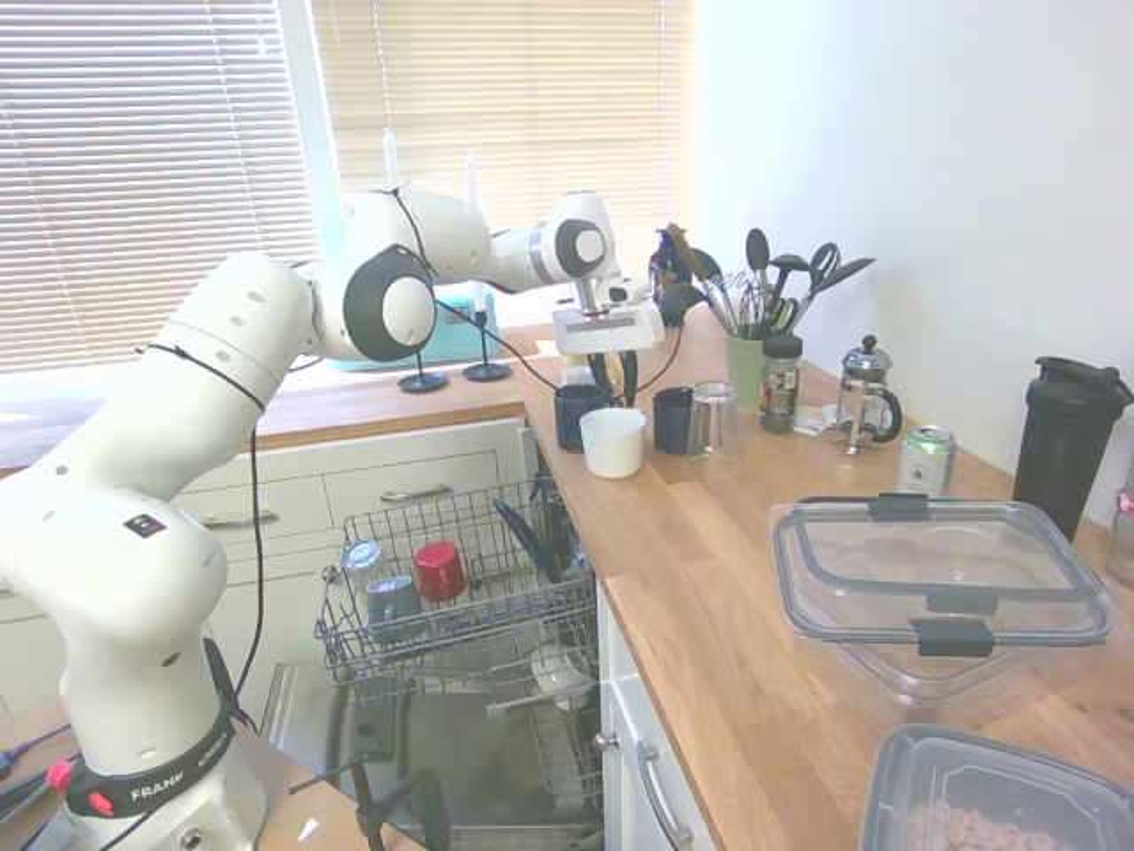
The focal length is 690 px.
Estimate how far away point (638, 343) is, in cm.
109.8
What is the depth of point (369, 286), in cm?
66.7
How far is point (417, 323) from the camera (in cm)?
69.7
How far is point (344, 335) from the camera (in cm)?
69.1
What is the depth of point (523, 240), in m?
1.027
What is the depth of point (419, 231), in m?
0.760
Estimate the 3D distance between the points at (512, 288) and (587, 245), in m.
0.140
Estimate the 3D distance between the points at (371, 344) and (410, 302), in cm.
5.7
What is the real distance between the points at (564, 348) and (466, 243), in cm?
40.7
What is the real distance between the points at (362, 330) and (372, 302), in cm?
3.0
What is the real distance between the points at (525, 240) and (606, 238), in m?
0.136
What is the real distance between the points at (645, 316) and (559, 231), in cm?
18.9
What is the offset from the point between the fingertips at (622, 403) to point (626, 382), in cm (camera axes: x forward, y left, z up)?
-3.3, -0.3, 3.4
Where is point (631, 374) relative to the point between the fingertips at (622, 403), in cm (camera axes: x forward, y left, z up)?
-3.0, -1.2, 4.6
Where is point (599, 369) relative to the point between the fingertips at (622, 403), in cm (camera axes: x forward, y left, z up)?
-0.9, 4.0, 5.7
